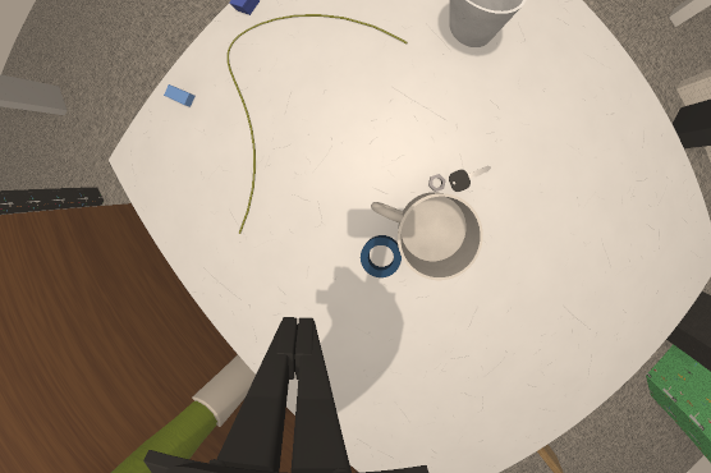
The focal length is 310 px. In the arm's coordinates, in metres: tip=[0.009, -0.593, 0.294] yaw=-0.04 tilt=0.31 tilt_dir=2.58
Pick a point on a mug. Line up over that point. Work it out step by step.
Mug: at (436, 234)
Going straight down, the gripper lands at: (359, 247)
Offset right in the image ≈ 0.098 m
Offset up in the image ≈ 0.022 m
Image right, in the arm's axes = (cos(yaw), sin(yaw)) = (cos(-0.04), sin(-0.04)) = (0.999, -0.040)
Image up, in the arm's axes = (-sin(yaw), cos(yaw)) = (0.040, 0.999)
Move = offset right × image right + offset up × image up = 0.098 × (0.999, -0.040) + 0.022 × (0.040, 0.999) = (0.099, 0.018) m
Target = tip + move = (0.009, -0.593) + (0.099, 0.018) = (0.108, -0.575) m
Length of the move = √(0.099² + 0.018²) = 0.101 m
Lined up to begin with (within 0.02 m)? 0.101 ≥ 0.02, so no
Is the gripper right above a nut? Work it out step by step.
Nut: at (440, 187)
Going straight down, the gripper lands at: (359, 247)
Offset right in the image ≈ 0.099 m
Offset up in the image ≈ 0.080 m
Image right, in the arm's axes = (cos(yaw), sin(yaw)) = (cos(-0.04), sin(-0.04)) = (0.999, -0.040)
Image up, in the arm's axes = (-sin(yaw), cos(yaw)) = (0.040, 0.999)
Move = offset right × image right + offset up × image up = 0.099 × (0.999, -0.040) + 0.080 × (0.040, 0.999) = (0.102, 0.076) m
Target = tip + move = (0.009, -0.593) + (0.102, 0.076) = (0.111, -0.517) m
Length of the move = √(0.102² + 0.076²) = 0.127 m
Lined up (within 0.02 m)? 0.127 ≥ 0.02, so no
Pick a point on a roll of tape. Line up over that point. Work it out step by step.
Roll of tape: at (377, 269)
Going straight down, the gripper lands at: (359, 247)
Offset right in the image ≈ 0.026 m
Offset up in the image ≈ -0.023 m
Image right, in the arm's axes = (cos(yaw), sin(yaw)) = (cos(-0.04), sin(-0.04)) = (0.999, -0.040)
Image up, in the arm's axes = (-sin(yaw), cos(yaw)) = (0.040, 0.999)
Move = offset right × image right + offset up × image up = 0.026 × (0.999, -0.040) + (-0.023) × (0.040, 0.999) = (0.025, -0.024) m
Target = tip + move = (0.009, -0.593) + (0.025, -0.024) = (0.034, -0.617) m
Length of the move = √(0.025² + (-0.024)²) = 0.035 m
Lined up to begin with (within 0.02 m)? 0.035 ≥ 0.02, so no
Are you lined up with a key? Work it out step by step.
Key: at (464, 178)
Going straight down, the gripper lands at: (359, 247)
Offset right in the image ≈ 0.131 m
Offset up in the image ≈ 0.092 m
Image right, in the arm's axes = (cos(yaw), sin(yaw)) = (cos(-0.04), sin(-0.04)) = (0.999, -0.040)
Image up, in the arm's axes = (-sin(yaw), cos(yaw)) = (0.040, 0.999)
Move = offset right × image right + offset up × image up = 0.131 × (0.999, -0.040) + 0.092 × (0.040, 0.999) = (0.135, 0.087) m
Target = tip + move = (0.009, -0.593) + (0.135, 0.087) = (0.144, -0.506) m
Length of the move = √(0.135² + 0.087²) = 0.161 m
Lined up (within 0.02 m)? 0.161 ≥ 0.02, so no
